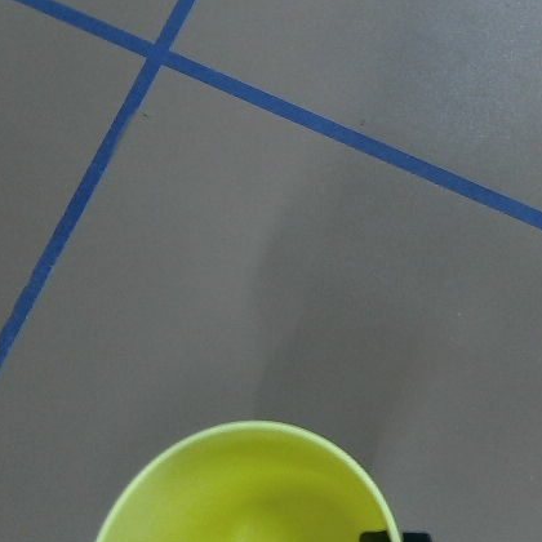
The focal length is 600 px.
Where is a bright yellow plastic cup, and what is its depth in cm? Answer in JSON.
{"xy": [250, 488], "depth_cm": 20.9}
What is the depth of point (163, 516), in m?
0.19
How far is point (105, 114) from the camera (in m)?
0.36
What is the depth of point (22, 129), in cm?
36.1
